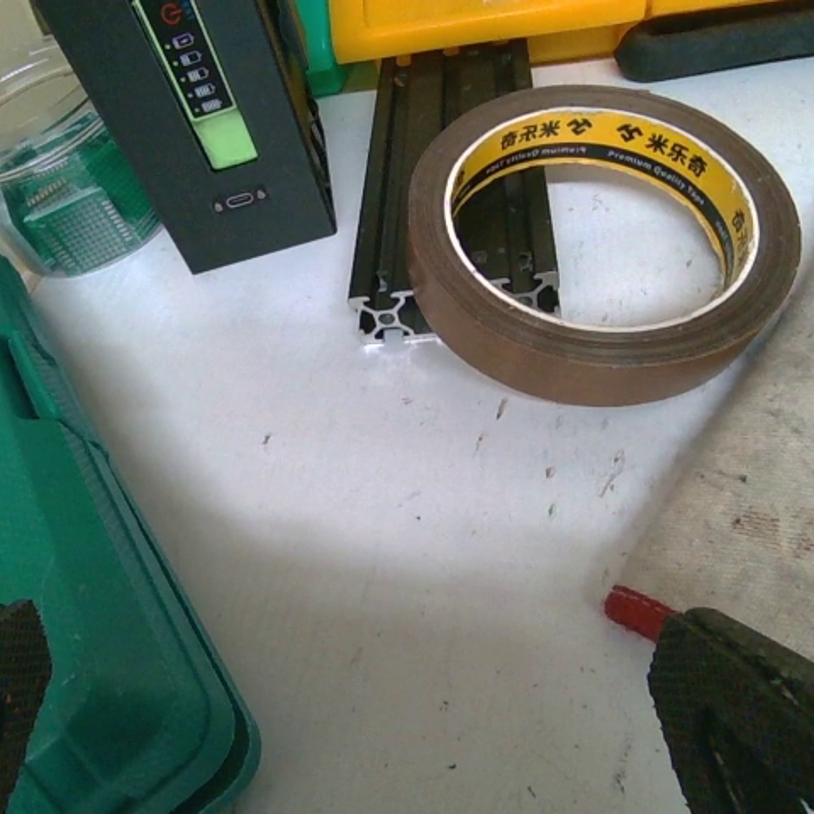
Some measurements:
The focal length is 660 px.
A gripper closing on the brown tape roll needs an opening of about 9.6 cm.
